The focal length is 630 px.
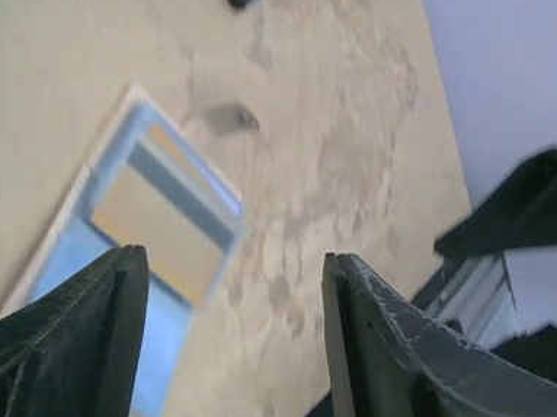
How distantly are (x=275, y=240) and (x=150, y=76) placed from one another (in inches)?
5.71

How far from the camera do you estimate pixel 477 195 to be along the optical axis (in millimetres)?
802

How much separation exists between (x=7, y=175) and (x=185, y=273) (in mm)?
106

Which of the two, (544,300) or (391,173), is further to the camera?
(544,300)

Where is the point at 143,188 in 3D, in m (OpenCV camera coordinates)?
(-0.068, -0.011, 0.315)

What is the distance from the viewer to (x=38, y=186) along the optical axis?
0.289 m

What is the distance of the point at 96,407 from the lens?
0.104m

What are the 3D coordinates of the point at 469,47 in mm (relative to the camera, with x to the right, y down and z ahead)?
(230, -196, 751)

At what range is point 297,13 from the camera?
490 millimetres

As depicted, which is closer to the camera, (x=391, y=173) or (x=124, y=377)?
(x=124, y=377)

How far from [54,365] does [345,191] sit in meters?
0.446

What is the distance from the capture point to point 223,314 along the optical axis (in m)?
0.384

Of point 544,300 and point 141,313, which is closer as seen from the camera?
point 141,313

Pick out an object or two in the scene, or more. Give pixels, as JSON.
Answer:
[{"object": "holder", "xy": [67, 259]}]

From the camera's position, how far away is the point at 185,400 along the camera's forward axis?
0.352 metres

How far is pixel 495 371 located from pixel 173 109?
1.015ft

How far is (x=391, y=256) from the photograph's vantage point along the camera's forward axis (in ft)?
1.891

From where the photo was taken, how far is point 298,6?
49.4 centimetres
